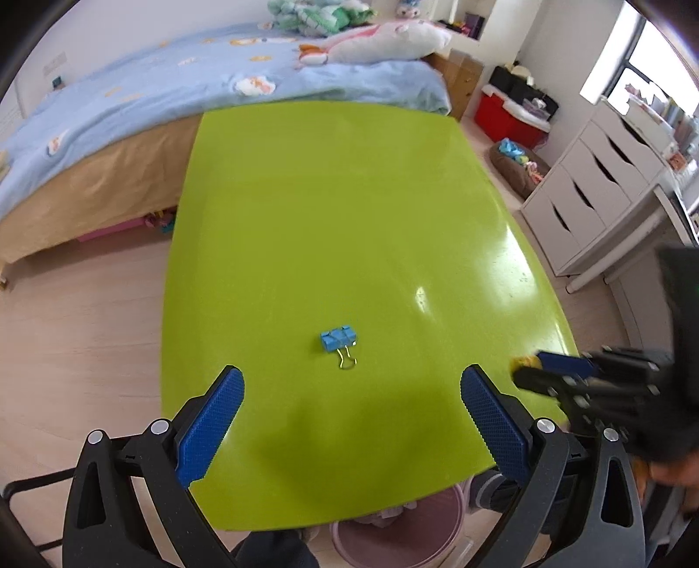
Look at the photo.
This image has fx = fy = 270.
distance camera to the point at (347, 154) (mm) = 330
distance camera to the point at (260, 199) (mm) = 269
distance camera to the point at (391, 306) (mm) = 238
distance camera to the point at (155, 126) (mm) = 337
